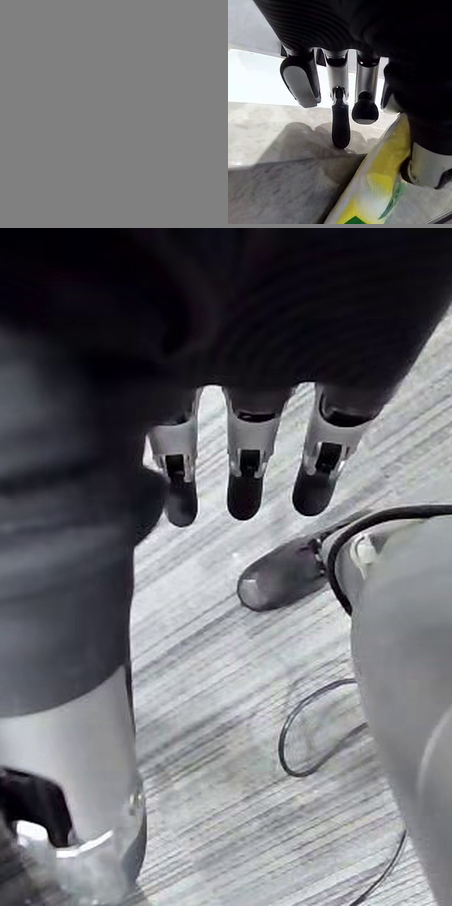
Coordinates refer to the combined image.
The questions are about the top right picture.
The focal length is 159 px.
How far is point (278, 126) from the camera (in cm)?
12.1
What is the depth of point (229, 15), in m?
0.39
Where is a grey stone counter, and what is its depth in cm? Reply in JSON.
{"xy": [237, 134], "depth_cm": 10.0}
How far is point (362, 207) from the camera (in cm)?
10.3
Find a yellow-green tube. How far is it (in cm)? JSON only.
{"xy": [373, 188], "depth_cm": 10.0}
